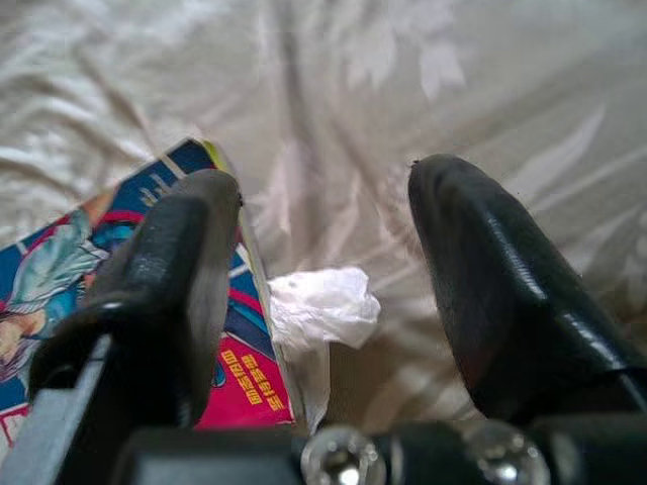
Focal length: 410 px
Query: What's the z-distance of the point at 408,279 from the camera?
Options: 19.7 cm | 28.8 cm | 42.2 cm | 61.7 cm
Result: 19.7 cm
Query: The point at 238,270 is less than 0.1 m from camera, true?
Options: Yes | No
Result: No
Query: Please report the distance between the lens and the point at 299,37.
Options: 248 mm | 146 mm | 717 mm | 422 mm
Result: 248 mm
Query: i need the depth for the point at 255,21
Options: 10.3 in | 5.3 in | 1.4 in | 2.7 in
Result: 10.3 in
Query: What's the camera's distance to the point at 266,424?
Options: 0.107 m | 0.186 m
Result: 0.186 m
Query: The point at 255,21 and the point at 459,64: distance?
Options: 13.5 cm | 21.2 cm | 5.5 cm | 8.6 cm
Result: 13.5 cm
